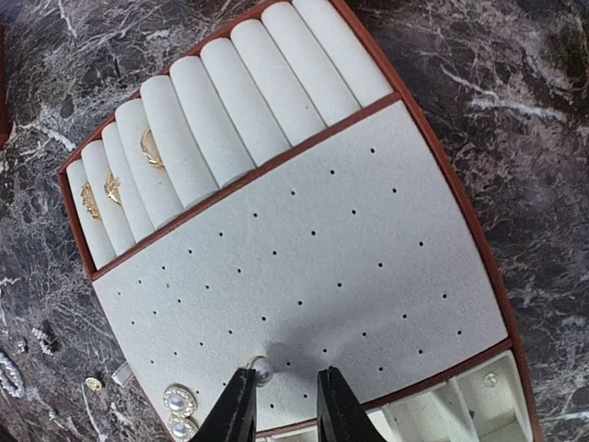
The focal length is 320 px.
How much is the distance from the surface at <110, 190> to the surface at <222, 340>, in millimeters? Just the number.
79
Looking at this photo, what's the depth of the surface at <112, 82>, in millimeters? Just the number.
151
How far from the camera would you say the surface at <63, 72> is, in millimeters? Just the number.
166
how far away is the surface at <234, 116> from the camera in this shot
Answer in millimeters. Just the number.
108
Which one is more in the foreground, the surface at <110, 190> or the surface at <392, 256>?
surface at <392, 256>
What's the depth to the surface at <222, 340>, in millimeters? Just the number.
110
Less than 50mm from the camera: is that where the surface at <479, 192> is? Return a boolean.
false
